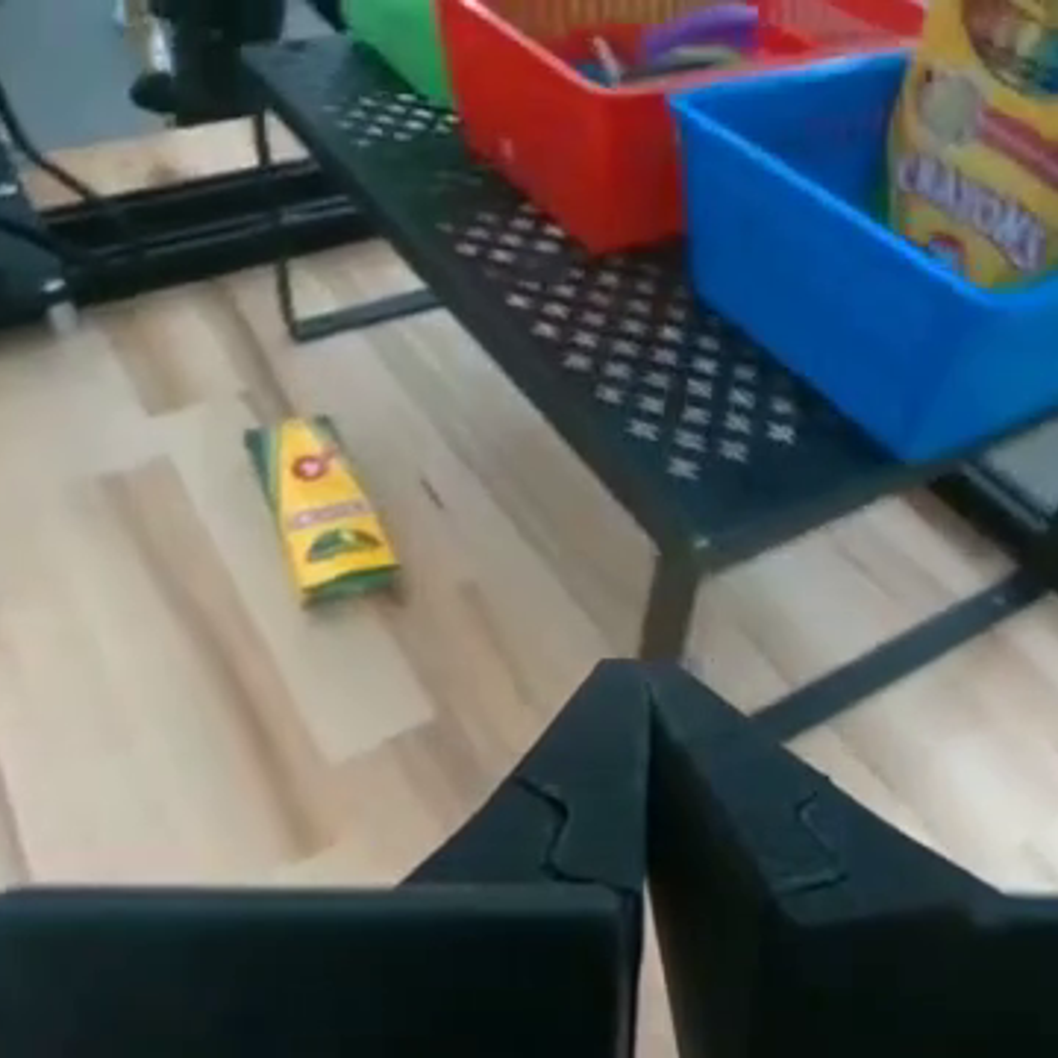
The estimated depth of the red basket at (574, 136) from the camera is twenty-seven centimetres.
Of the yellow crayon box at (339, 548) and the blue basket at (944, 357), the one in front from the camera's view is the blue basket.
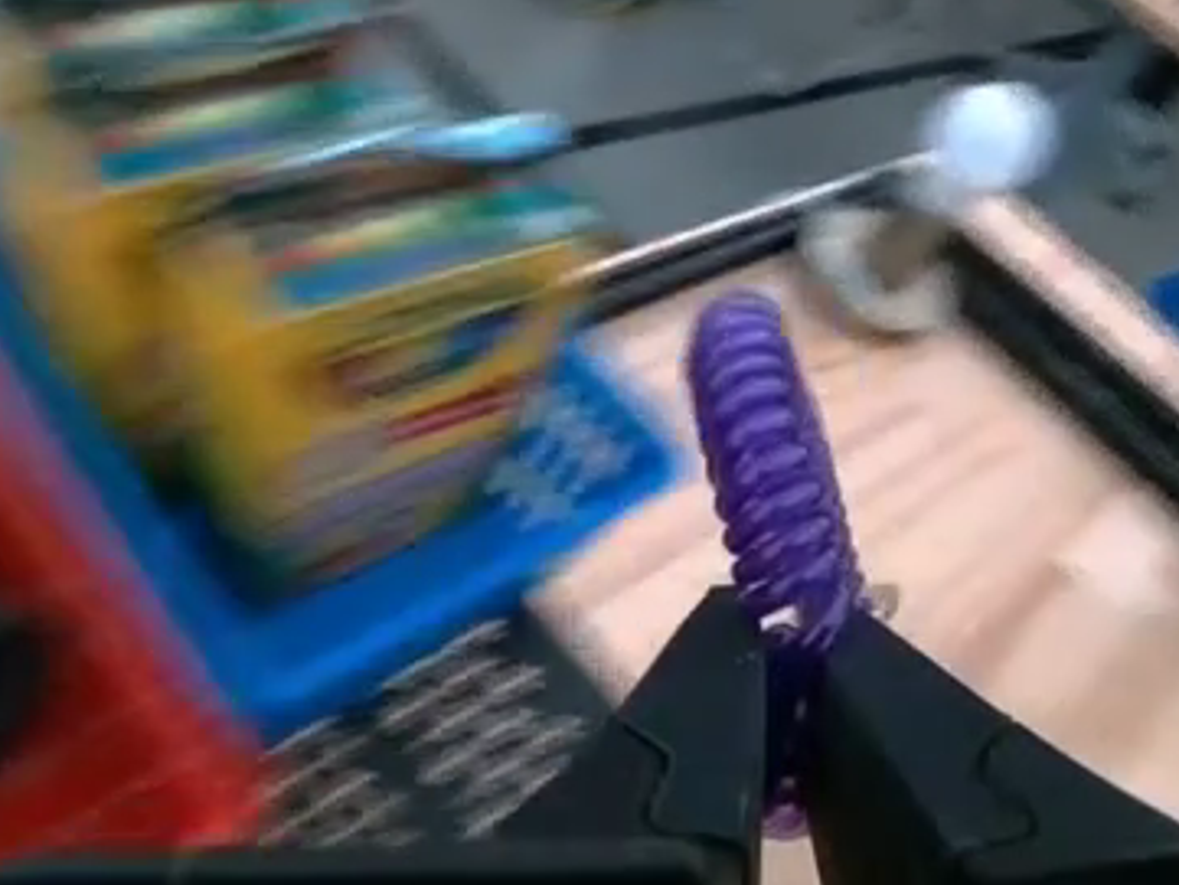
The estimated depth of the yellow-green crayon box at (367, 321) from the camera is nineteen centimetres.
